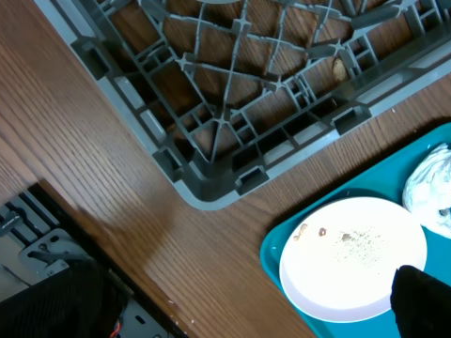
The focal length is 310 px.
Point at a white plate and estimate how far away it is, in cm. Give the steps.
Position in the image: (339, 264)
Endpoints: (305, 312), (397, 205)
Size in pixels = √((397 − 305)² + (312 − 205)²) = 141 px
Real size ≈ 18.4 cm
Distance from the camera = focal length × real size / size in pixels = 310 × 18.4 / 141 = 40.5 cm
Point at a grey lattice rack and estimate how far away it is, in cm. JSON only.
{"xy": [212, 178], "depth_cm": 29.6}
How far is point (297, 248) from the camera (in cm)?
38.8
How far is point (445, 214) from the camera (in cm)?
36.3
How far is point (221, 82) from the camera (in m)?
0.318
